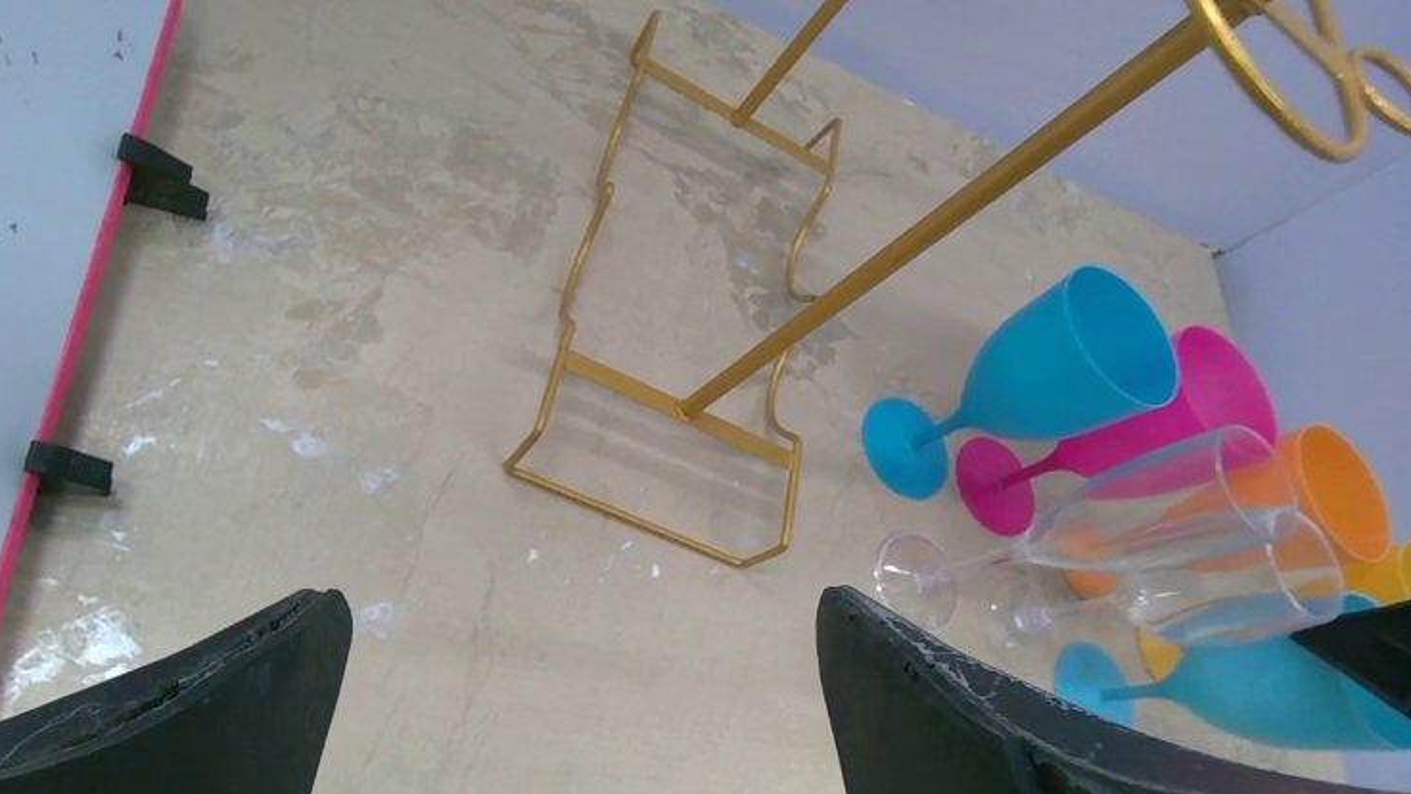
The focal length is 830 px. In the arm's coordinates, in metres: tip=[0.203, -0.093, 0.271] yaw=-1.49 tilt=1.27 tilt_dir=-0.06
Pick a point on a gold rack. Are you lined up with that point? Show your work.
Gold rack: at (1143, 77)
Going straight down, the gripper lands at: (363, 735)
Error right in the image ≈ 0.148 m
Error up in the image ≈ 0.156 m
Image right, in the arm's axes = (cos(yaw), sin(yaw)) = (cos(-1.49), sin(-1.49)) = (0.081, -0.997)
Image up, in the arm's axes = (-sin(yaw), cos(yaw)) = (0.997, 0.081)
Move = error right × image right + error up × image up = 0.148 × (0.081, -0.997) + 0.156 × (0.997, 0.081) = (0.168, -0.135) m
New position = tip + move = (0.203, -0.093) + (0.168, -0.135) = (0.371, -0.228) m
Distance to move = √(0.168² + (-0.135)²) = 0.216 m
Lined up (within 0.02 m)? 0.216 ≥ 0.02, so no
